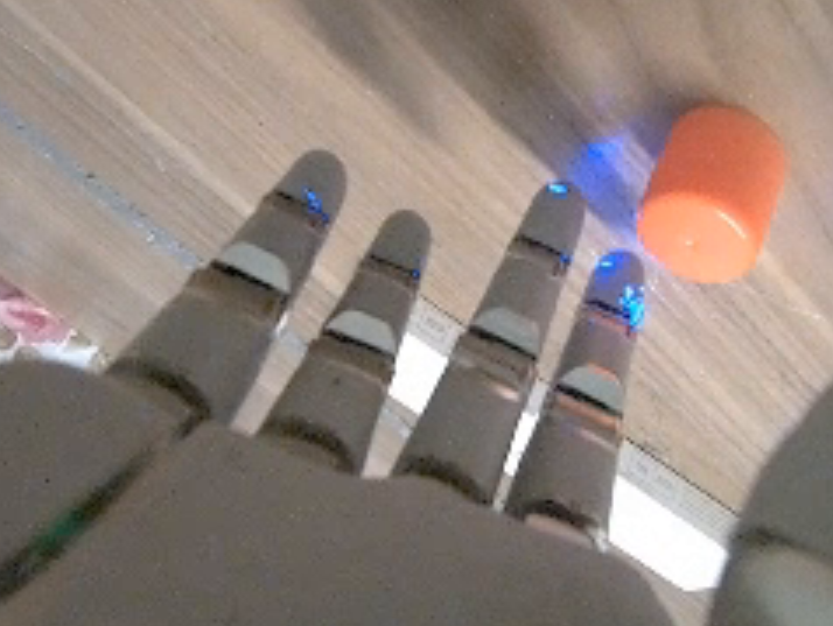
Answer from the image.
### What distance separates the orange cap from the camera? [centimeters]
Depth: 15.6 centimetres.

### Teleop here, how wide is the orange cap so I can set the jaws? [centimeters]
It's about 2.4 centimetres across.

